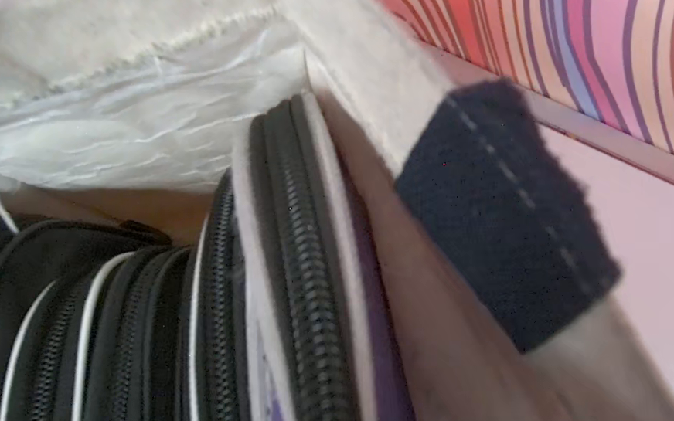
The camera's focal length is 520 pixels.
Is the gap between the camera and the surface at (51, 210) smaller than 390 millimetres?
Yes
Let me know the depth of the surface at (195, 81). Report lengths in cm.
Approximately 15 centimetres
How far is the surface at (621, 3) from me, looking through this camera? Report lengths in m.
Approximately 0.32 metres
